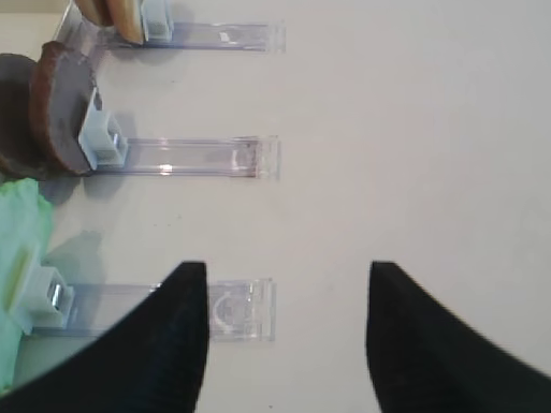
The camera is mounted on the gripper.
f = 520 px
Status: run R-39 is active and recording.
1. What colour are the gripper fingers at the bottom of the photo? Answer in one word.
Black
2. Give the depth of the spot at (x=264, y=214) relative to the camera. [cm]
37.8 cm
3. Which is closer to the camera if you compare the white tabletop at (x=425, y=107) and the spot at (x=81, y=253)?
the spot at (x=81, y=253)
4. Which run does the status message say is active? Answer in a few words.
Run R-39
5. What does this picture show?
A pair of black gripper fingers is over a pale surface with three clear plastic tracks, which hold brown, tan and green items on the left.
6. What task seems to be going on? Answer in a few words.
Handling toy food pieces in holders
